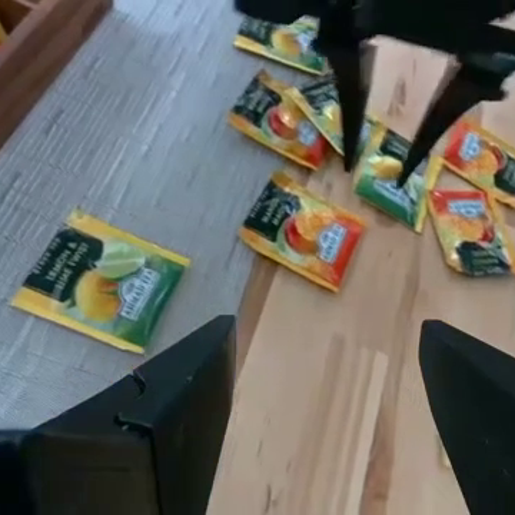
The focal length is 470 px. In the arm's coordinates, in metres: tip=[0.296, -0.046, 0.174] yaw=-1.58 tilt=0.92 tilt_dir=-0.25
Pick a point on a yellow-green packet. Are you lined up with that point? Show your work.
Yellow-green packet: pixel (100, 283)
Spot straight below the gripper: (224, 450)
Offset right in the image ≈ -0.080 m
Offset up in the image ≈ 0.085 m
Image right, in the arm's axes = (cos(yaw), sin(yaw)) = (cos(-1.58), sin(-1.58)) = (-0.009, -1.000)
Image up, in the arm's axes = (-sin(yaw), cos(yaw)) = (1.000, -0.009)
Move = offset right · image right + offset up · image up = -0.080 · (-0.009, -1.000) + 0.085 · (1.000, -0.009) = (0.086, 0.079) m
Target = tip + move = (0.296, -0.046) + (0.086, 0.079) = (0.382, 0.033) m
Length of the move = √(0.086² + 0.079²) = 0.117 m
Lined up (within 0.02 m)? 0.117 ≥ 0.02, so no
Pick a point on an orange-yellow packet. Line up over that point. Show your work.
Orange-yellow packet: pixel (301, 231)
Spot straight below the gripper: (224, 450)
Offset right in the image ≈ 0.040 m
Offset up in the image ≈ 0.140 m
Image right, in the arm's axes = (cos(yaw), sin(yaw)) = (cos(-1.58), sin(-1.58)) = (-0.009, -1.000)
Image up, in the arm's axes = (-sin(yaw), cos(yaw)) = (1.000, -0.009)
Move = offset right · image right + offset up · image up = 0.040 · (-0.009, -1.000) + 0.140 · (1.000, -0.009) = (0.140, -0.041) m
Target = tip + move = (0.296, -0.046) + (0.140, -0.041) = (0.436, -0.087) m
Length of the move = √(0.140² + (-0.041)²) = 0.146 m
Lined up already (within 0.02 m)? 0.146 ≥ 0.02, so no
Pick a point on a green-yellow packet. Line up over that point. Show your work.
Green-yellow packet: pixel (399, 202)
Spot straight below the gripper: (224, 450)
Offset right in the image ≈ 0.115 m
Offset up in the image ≈ 0.177 m
Image right, in the arm's axes = (cos(yaw), sin(yaw)) = (cos(-1.58), sin(-1.58)) = (-0.009, -1.000)
Image up, in the arm's axes = (-sin(yaw), cos(yaw)) = (1.000, -0.009)
Move = offset right · image right + offset up · image up = 0.115 · (-0.009, -1.000) + 0.177 · (1.000, -0.009) = (0.176, -0.117) m
Target = tip + move = (0.296, -0.046) + (0.176, -0.117) = (0.472, -0.163) m
Length of the move = √(0.176² + (-0.117)²) = 0.211 m
Lined up already (within 0.02 m)? 0.211 ≥ 0.02, so no
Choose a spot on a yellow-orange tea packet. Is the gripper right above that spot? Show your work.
Yellow-orange tea packet: pixel (269, 119)
Spot straight below the gripper: (224, 450)
Offset right in the image ≈ 0.013 m
Offset up in the image ≈ 0.230 m
Image right, in the arm's axes = (cos(yaw), sin(yaw)) = (cos(-1.58), sin(-1.58)) = (-0.009, -1.000)
Image up, in the arm's axes = (-sin(yaw), cos(yaw)) = (1.000, -0.009)
Move = offset right · image right + offset up · image up = 0.013 · (-0.009, -1.000) + 0.230 · (1.000, -0.009) = (0.230, -0.015) m
Target = tip + move = (0.296, -0.046) + (0.230, -0.015) = (0.526, -0.061) m
Length of the move = √(0.230² + (-0.015)²) = 0.230 m
Lined up (within 0.02 m)? 0.230 ≥ 0.02, so no
